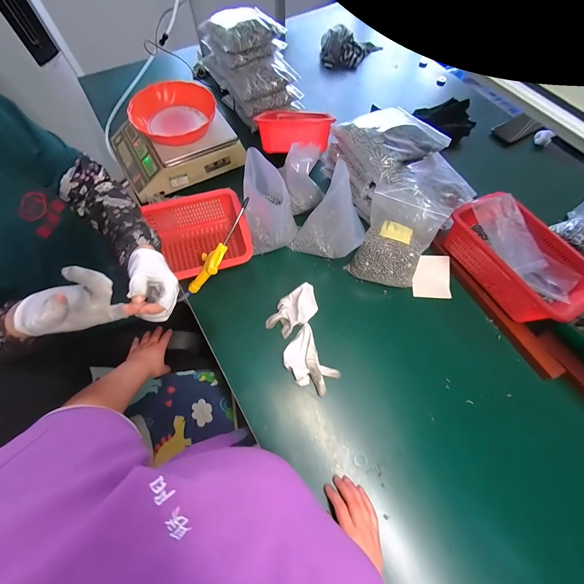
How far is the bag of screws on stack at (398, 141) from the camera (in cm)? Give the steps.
Edge pixels: (331, 128), (450, 141)
Real size ≈ 28.1 cm
Apparent size = sqrt((450 - 331)^2 + (141 - 128)^2) = 120 px
Focal length ≈ 270 px
Distance from the camera = focal length * real size / apparent size = 270 * 28.1 / 120 = 63.2 cm
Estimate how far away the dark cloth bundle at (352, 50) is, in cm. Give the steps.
Edge pixels: (320, 47), (382, 47)
Real size ≈ 23.8 cm
Apparent size = 382 - 320 = 62 px
Distance from the camera = focal length * real size / apparent size = 270 * 23.8 / 62 = 103.6 cm
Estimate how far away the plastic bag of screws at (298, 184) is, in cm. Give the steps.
Edge pixels: (295, 144), (302, 214)
Real size ≈ 17.1 cm
Apparent size = sqrt((302 - 295)^2 + (214 - 144)^2) = 70 px
Distance from the camera = focal length * real size / apparent size = 270 * 17.1 / 70 = 66.0 cm
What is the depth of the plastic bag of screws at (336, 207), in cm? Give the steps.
Edge pixels: (342, 160), (292, 250)
Real size ≈ 23.4 cm
Apparent size = sqrt((342 - 292)^2 + (250 - 160)^2) = 103 px
Distance from the camera = focal length * real size / apparent size = 270 * 23.4 / 103 = 61.3 cm
